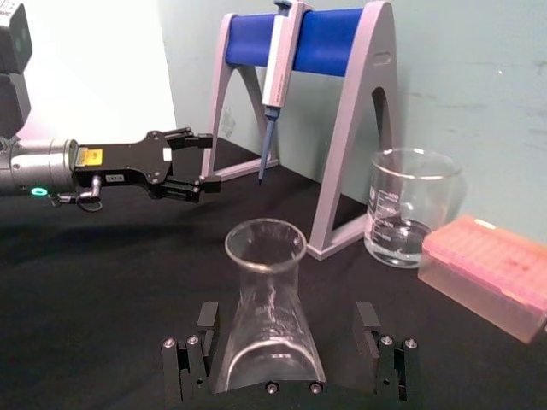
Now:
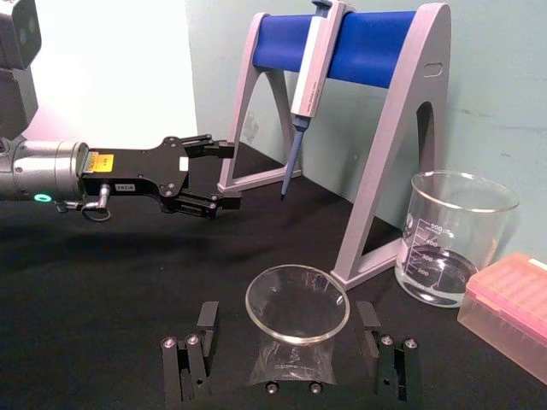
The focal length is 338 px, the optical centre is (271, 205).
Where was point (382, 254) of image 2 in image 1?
[352, 228]
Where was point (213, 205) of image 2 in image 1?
[196, 189]
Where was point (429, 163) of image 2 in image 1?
[387, 143]
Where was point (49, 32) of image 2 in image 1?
hidden
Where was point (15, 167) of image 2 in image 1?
[13, 164]
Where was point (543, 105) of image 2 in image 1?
[476, 85]
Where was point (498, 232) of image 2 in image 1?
[446, 197]
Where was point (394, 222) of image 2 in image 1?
[361, 199]
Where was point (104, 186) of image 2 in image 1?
[96, 178]
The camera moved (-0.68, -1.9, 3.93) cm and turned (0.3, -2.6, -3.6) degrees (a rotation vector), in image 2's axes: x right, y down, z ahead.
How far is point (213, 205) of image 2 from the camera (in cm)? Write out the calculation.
Match in image 1: (196, 189)
Lens distortion: small
With the camera's turn undone = (196, 189) rotated by (-0.3, 2.6, 3.6) degrees = (213, 187)
Shift in y = 187 - 205 = -18 px
Pixels from centre = 187 - 205 = -18 px
Depth = (focal length · move down - pixels from centre · move ahead) / shift = (338 · (-1.9) - (-18) · 3.93) / (-18) = (-642.2 - (-70.74)) / (-18) = -571.46 / (-18) = 31.7 cm
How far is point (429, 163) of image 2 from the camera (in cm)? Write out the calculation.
Match in image 1: (387, 143)
Lens distortion: small
With the camera's turn undone = (387, 143) rotated by (-0.3, 2.6, 3.6) degrees = (408, 152)
Shift in x = 408 - 429 = -21 px
Pixels from centre = 408 - 271 = 137 px
Depth = (focal length · move right - pixels from centre · move ahead) / shift = (338 · (-0.68) - 137 · 3.93) / (-21) = (-229.84 - 538.41) / (-21) = -768.25 / (-21) = 36.6 cm
